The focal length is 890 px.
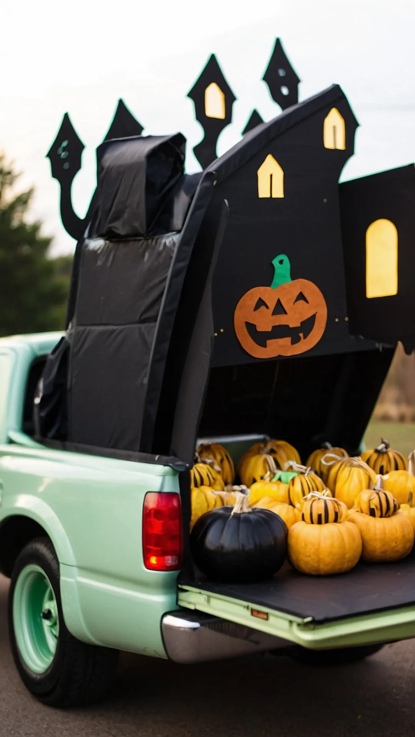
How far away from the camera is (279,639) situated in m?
3.76

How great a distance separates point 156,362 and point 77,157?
5.08 ft

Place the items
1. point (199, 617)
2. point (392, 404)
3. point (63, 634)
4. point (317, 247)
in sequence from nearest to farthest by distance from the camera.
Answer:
1. point (199, 617)
2. point (63, 634)
3. point (317, 247)
4. point (392, 404)

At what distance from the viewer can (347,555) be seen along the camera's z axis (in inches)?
164

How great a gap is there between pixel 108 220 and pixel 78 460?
1293 millimetres

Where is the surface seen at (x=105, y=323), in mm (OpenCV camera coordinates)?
(-548, -244, 4758)

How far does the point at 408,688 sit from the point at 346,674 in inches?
16.1

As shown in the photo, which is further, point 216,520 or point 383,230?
point 383,230

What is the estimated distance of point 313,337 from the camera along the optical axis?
5398 millimetres

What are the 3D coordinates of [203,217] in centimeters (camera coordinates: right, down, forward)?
(-2, -72, 422)

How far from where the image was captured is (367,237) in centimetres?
561

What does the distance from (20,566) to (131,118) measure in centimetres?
270

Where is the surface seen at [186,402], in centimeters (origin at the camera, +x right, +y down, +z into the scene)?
(-10, 16, 419)

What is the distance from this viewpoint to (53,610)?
4.72m

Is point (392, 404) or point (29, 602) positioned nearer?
point (29, 602)

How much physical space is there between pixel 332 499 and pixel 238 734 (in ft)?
4.07

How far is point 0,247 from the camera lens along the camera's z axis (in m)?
38.4

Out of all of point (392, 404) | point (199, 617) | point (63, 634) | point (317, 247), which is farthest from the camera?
point (392, 404)

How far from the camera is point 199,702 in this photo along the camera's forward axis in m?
4.76

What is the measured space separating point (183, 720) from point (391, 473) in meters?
1.74

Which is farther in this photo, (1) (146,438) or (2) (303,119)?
(2) (303,119)

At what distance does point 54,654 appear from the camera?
4621 mm

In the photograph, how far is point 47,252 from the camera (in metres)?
39.9
